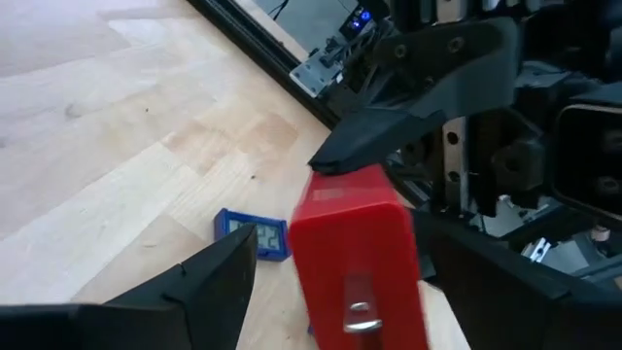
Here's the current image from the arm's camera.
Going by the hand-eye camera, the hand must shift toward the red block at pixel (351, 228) up.
